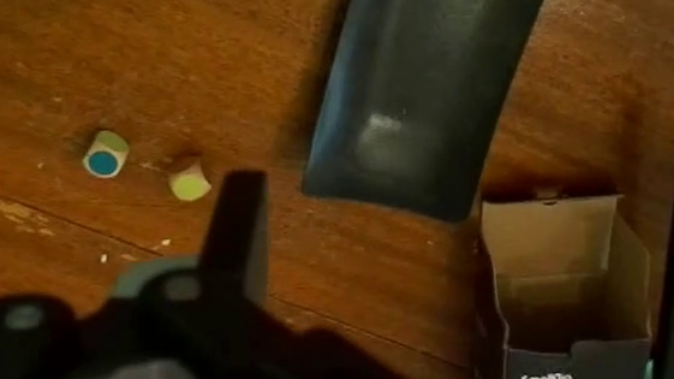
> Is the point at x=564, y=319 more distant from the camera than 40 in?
nope
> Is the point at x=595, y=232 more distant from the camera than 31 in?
nope
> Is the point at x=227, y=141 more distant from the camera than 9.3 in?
yep
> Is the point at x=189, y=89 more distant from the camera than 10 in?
yep
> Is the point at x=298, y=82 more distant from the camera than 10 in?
yep
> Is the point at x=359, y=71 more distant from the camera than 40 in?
nope
